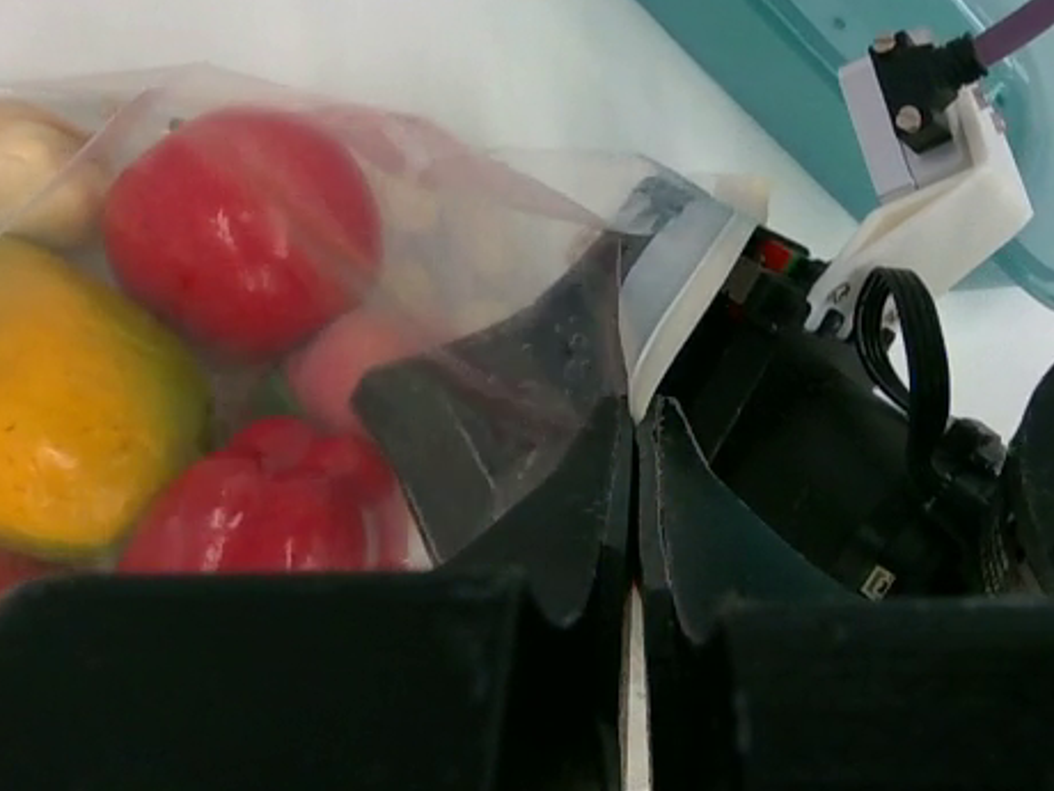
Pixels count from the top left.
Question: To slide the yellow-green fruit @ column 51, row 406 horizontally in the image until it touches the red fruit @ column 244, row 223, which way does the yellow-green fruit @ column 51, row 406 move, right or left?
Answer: right

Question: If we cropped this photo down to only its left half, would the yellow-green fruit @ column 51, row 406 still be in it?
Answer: yes

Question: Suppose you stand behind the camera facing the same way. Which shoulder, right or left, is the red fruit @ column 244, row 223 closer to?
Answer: left

